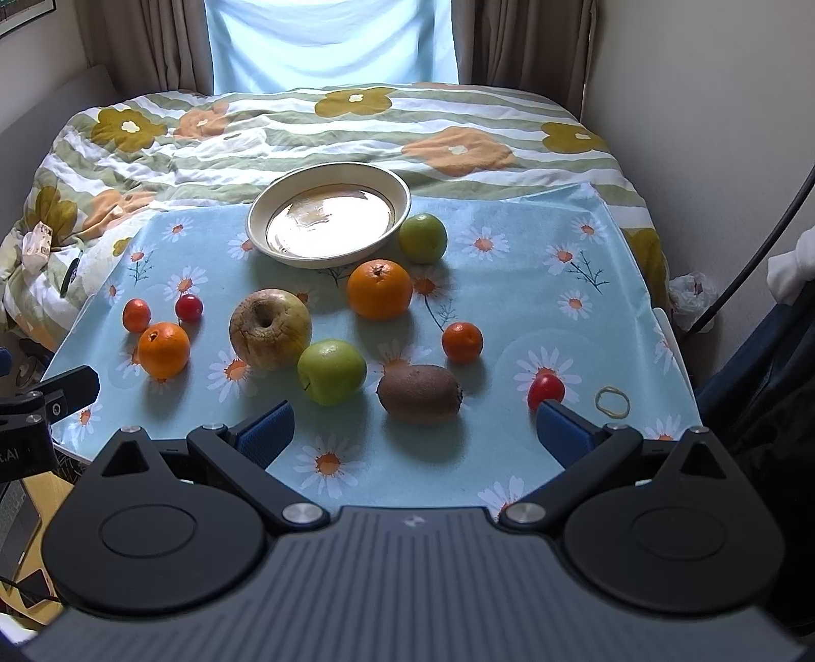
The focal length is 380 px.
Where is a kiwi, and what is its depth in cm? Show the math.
Position in the image: (418, 393)
Endpoints: (377, 386), (461, 399)
Apparent size = sqrt((461 - 377)^2 + (399 - 386)^2) = 85 px
Actual size: about 6.7 cm
Depth = focal length * actual size / apparent size = 380 * 6.7 / 85 = 30.0 cm
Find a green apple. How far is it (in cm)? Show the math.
Position in the image: (332, 372)
Endpoints: (303, 389), (358, 351)
Apparent size = sqrt((358 - 303)^2 + (389 - 351)^2) = 67 px
Actual size: about 5.4 cm
Depth = focal length * actual size / apparent size = 380 * 5.4 / 67 = 30.6 cm
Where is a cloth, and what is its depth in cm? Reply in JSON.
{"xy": [535, 316], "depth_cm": 37.2}
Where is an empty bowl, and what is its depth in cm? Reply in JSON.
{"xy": [328, 223], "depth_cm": 45.3}
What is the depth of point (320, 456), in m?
0.284
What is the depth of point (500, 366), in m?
0.337
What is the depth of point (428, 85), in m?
1.241
